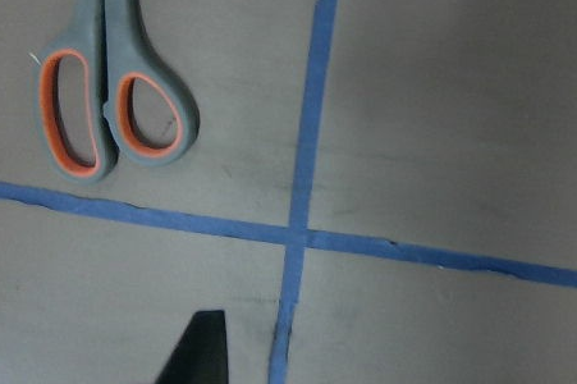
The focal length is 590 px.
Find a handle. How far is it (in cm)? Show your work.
Location: (79, 42)
Endpoints: (38, 80), (102, 75)
Span in the image = √((102 − 38)² + (80 − 75)²) = 64 px
True span ≈ 3.2 cm
Distance = focal length × true span / span in the image = 590 × 3.2 / 64 = 29.5 cm
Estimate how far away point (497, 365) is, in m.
0.324
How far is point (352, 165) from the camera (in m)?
0.303
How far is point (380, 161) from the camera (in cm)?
30.2
